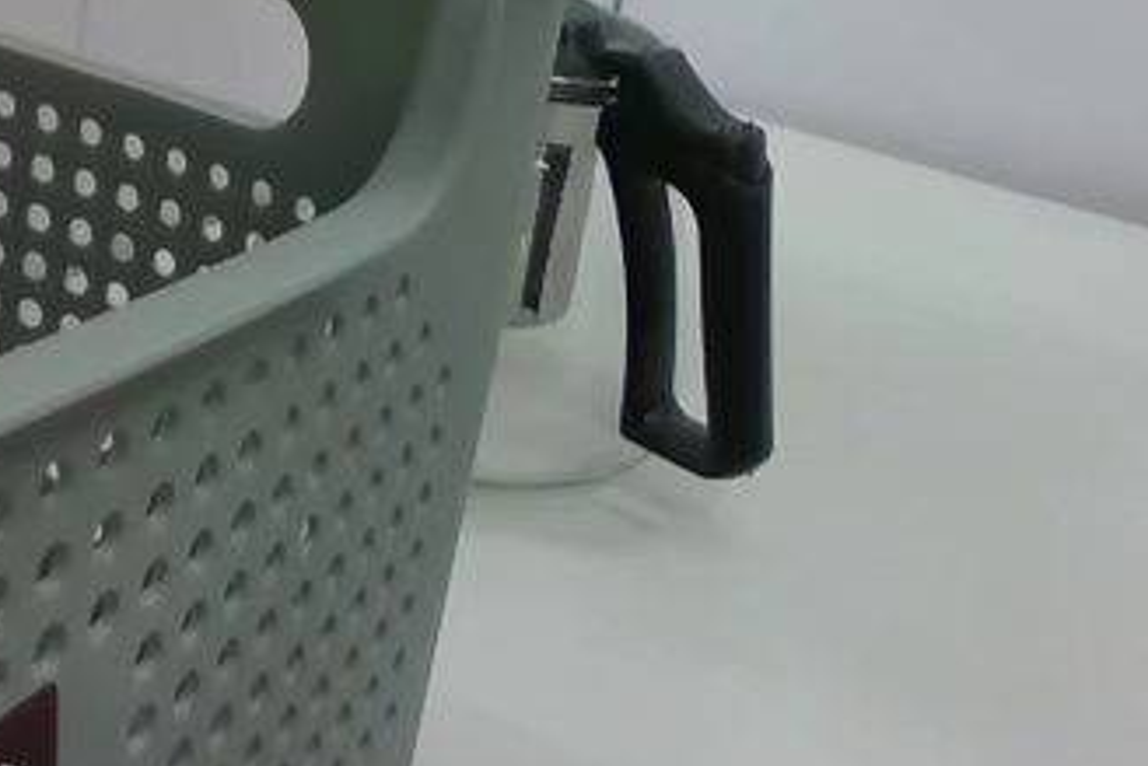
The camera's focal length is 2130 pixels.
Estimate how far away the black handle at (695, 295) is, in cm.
55.0
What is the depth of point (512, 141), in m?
0.319
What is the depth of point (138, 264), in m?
0.414
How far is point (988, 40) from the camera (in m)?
0.940
